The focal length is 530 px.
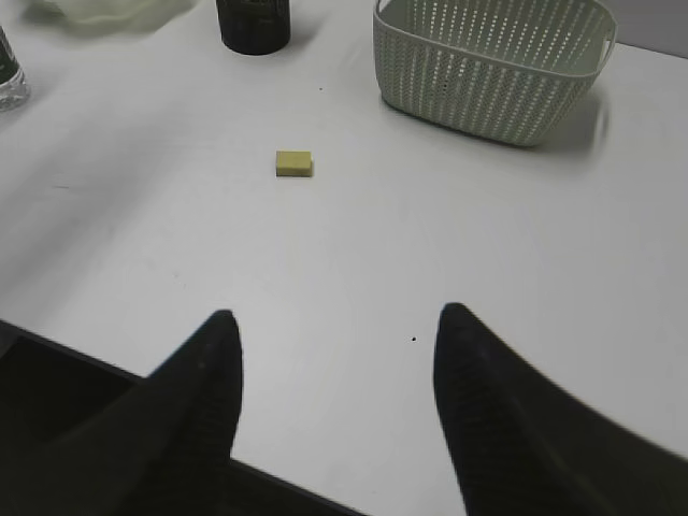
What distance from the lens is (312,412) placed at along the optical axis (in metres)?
0.336

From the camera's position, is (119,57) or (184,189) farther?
(119,57)

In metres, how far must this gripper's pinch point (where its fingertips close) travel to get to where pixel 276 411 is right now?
0.234

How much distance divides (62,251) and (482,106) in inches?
14.34

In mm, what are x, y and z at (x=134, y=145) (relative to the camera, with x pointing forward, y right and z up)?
(478, -190, 83)

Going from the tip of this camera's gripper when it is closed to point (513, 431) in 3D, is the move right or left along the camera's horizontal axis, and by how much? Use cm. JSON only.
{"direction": "right", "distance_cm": 2.5}

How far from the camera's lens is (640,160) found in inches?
19.34

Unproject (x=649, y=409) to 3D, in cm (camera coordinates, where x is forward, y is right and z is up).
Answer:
(34.5, 19.6, -11.1)

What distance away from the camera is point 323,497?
307mm

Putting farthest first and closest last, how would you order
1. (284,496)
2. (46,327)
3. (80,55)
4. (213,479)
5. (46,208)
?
1. (80,55)
2. (46,208)
3. (46,327)
4. (284,496)
5. (213,479)

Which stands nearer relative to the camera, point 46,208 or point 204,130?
point 46,208

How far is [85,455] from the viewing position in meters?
0.067

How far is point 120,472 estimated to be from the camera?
63 millimetres

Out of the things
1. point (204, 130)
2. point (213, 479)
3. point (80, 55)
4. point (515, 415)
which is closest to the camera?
point (515, 415)

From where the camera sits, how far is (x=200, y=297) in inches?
15.10

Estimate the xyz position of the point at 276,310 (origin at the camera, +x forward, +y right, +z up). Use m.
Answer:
(0.379, -0.050, -0.052)

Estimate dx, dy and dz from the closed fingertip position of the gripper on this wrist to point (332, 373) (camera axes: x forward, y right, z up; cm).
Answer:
(23.0, -0.8, -6.5)

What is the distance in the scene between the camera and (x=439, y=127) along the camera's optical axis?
51.1 centimetres

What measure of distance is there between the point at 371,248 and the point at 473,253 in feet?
0.265

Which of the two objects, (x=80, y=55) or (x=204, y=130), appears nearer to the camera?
(x=204, y=130)

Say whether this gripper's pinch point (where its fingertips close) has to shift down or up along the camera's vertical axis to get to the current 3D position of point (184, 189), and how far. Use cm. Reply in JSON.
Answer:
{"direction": "up", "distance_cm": 6.6}

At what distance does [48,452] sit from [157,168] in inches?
16.60

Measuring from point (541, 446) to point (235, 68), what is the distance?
1.792ft

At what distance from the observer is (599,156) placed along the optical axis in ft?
1.619

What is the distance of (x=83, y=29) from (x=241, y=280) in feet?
1.261

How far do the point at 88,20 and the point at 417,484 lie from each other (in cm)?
57.4

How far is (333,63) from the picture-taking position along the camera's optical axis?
56.7cm
